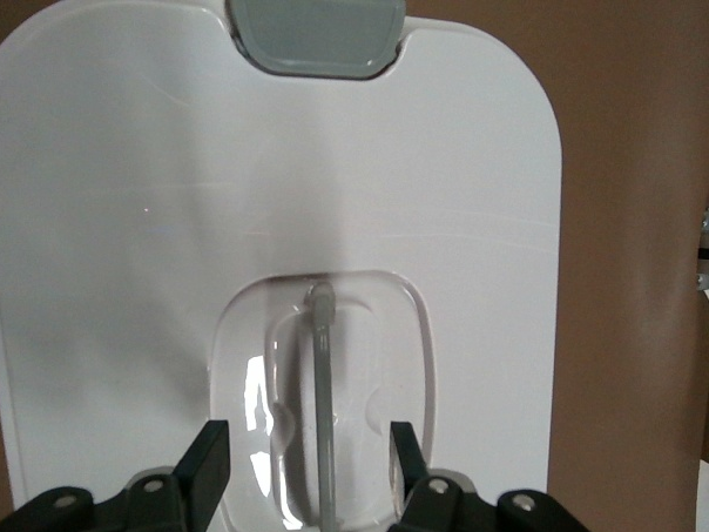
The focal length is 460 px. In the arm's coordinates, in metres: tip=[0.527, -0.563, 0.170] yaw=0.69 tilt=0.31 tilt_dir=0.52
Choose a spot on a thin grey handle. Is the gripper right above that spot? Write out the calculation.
Thin grey handle: at (324, 411)
Going straight down, the gripper lands at: (292, 426)
Gap right in the picture ≈ 0.012 m
Gap up in the picture ≈ 0.008 m
Picture right, in the arm's axes = (cos(yaw), sin(yaw)) = (cos(0.69), sin(0.69)) = (0.771, 0.637)
Picture up, in the arm's axes = (-sin(yaw), cos(yaw)) = (-0.637, 0.771)
Move = gap right * picture right + gap up * picture up = 0.012 * (0.771, 0.637) + 0.008 * (-0.637, 0.771) = (0.004, 0.014) m
Target = tip + move = (0.527, -0.563) + (0.004, 0.014) = (0.531, -0.549) m
Length of the move = sqrt(0.004^2 + 0.014^2) = 0.015 m
Lined up (within 0.02 m)? 0.015 < 0.02, so yes
